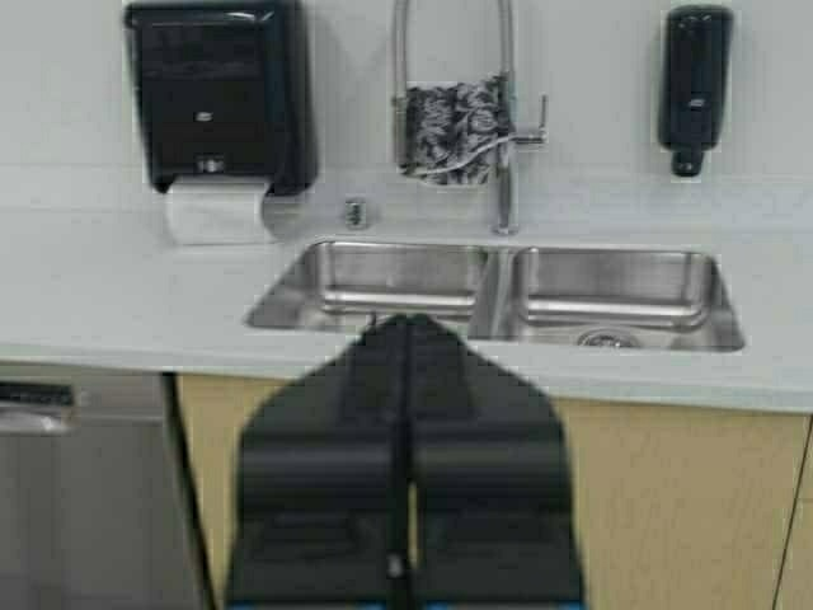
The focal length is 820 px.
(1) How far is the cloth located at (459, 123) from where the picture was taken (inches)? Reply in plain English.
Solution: Seen from the camera, the cloth located at (459, 123) lies at a depth of 51.0 in.
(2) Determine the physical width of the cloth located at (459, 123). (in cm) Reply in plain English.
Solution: The physical width of the cloth located at (459, 123) comes out to 17.3 cm.
